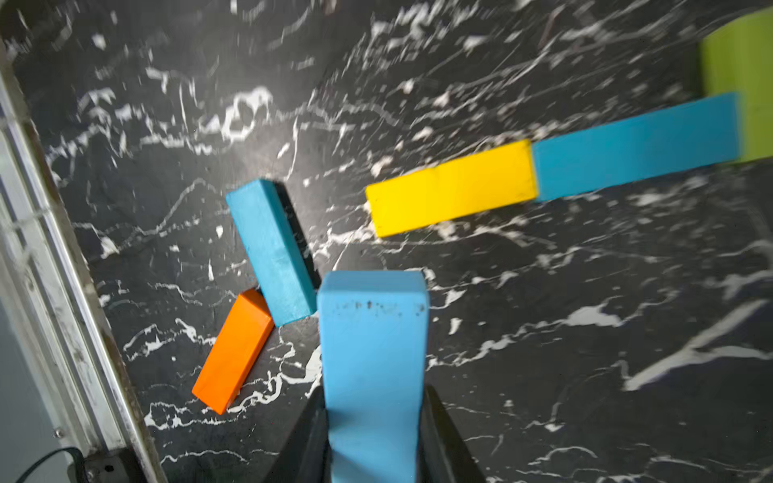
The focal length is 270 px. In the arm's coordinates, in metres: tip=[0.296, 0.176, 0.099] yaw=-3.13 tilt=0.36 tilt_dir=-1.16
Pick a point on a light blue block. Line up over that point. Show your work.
Light blue block: at (373, 347)
Where the gripper would land: (378, 398)
Gap right in the image ≈ 0.001 m
Gap up in the image ≈ 0.031 m
Image right, in the arm's axes = (cos(yaw), sin(yaw)) = (cos(-3.13), sin(-3.13)) = (-1.000, -0.012)
Image up, in the arm's axes = (-sin(yaw), cos(yaw)) = (0.012, -1.000)
Move = gap right * image right + gap up * image up = 0.001 * (-1.000, -0.012) + 0.031 * (0.012, -1.000) = (-0.001, -0.031) m
Target = tip + move = (0.296, 0.176) + (-0.001, -0.031) = (0.295, 0.145) m
Length of the move = sqrt((-0.001)^2 + (-0.031)^2) = 0.031 m
Lined up to begin with (within 0.02 m)? 0.031 >= 0.02, so no
